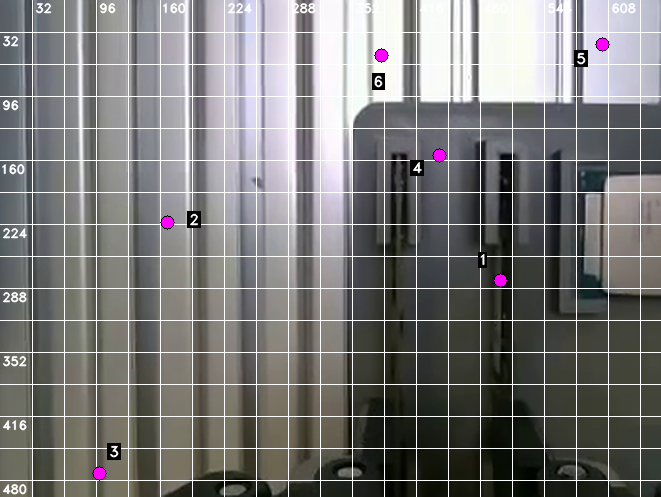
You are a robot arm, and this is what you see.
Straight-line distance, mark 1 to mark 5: 9.8 cm.
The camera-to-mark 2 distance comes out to 26.6 cm.
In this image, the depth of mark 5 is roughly 24.7 cm.
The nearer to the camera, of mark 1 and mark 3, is mark 1.
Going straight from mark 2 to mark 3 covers 9.9 cm.
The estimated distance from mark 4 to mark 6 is 4.4 cm.
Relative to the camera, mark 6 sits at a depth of 25.5 cm.
